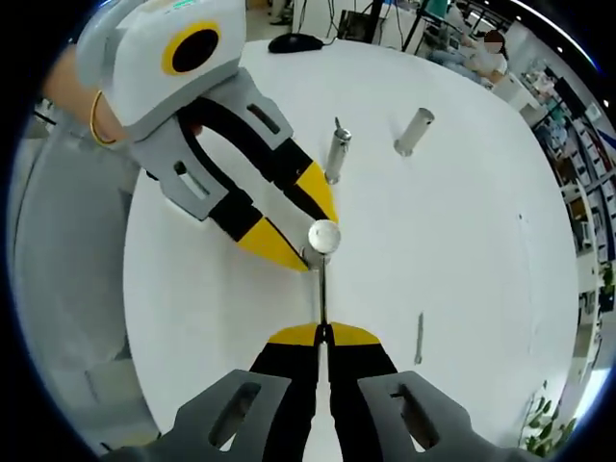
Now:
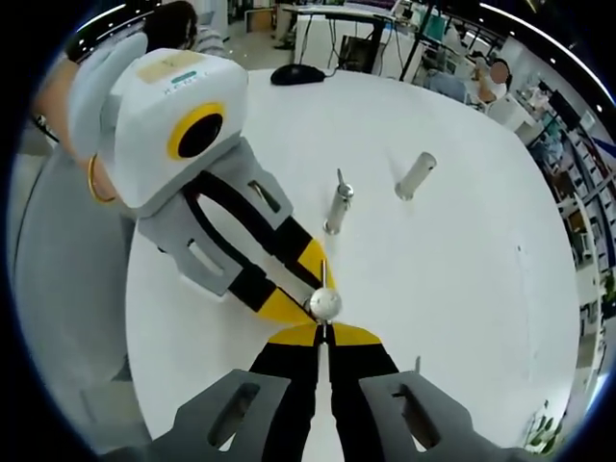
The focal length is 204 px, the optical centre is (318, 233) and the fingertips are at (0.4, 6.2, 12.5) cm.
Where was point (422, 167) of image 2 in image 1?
[420, 123]
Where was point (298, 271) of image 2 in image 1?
[297, 197]
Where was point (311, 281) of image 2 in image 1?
[310, 209]
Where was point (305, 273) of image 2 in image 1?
[304, 198]
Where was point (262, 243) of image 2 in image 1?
[260, 167]
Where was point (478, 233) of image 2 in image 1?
[479, 193]
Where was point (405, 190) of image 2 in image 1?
[404, 145]
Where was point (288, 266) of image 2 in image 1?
[286, 191]
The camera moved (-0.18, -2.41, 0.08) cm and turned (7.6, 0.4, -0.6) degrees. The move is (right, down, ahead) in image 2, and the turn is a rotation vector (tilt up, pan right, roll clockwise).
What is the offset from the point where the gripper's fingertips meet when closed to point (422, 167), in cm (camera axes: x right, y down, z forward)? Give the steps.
Match in image 1: (420, 123)
Lens distortion: too large to triangulate
Depth by eye ≈ 18.4 cm
Right of the camera ≈ 10.8 cm
Down from the camera ≈ -6.9 cm
From the fingertips = (right, down, depth) − fingertips = (10.8, -6.9, 18.4) − (0.4, 6.2, 12.5) = (10.4, -13.1, 5.9) cm
Would the fingertips close on that exact spot? no
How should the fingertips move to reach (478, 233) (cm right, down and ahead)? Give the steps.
Match in image 1: (479, 193)
Lens distortion: too large to triangulate
Depth by eye ≈ 22.8 cm
Right of the camera ≈ 23.2 cm
Down from the camera ≈ -0.1 cm
From the fingertips = (right, down, depth) − fingertips = (23.2, -0.1, 22.8) − (0.4, 6.2, 12.5) = (22.8, -6.3, 10.3) cm
Would the fingertips close on that exact spot? no
